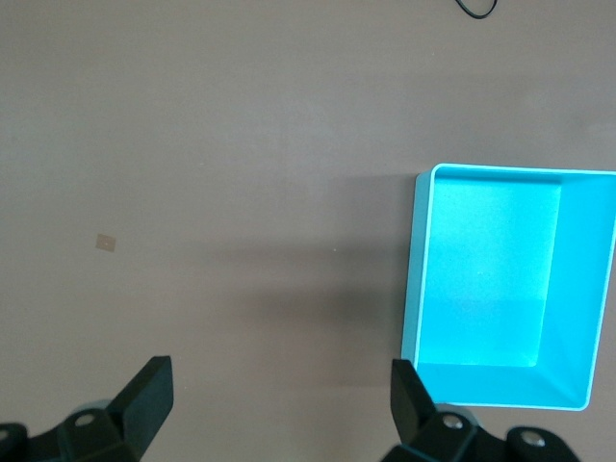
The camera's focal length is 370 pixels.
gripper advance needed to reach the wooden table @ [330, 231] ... no wooden table visible
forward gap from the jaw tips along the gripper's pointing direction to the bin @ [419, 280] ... 33.7 cm
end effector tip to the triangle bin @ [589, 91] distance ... not in this picture
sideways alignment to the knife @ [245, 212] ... not in frame
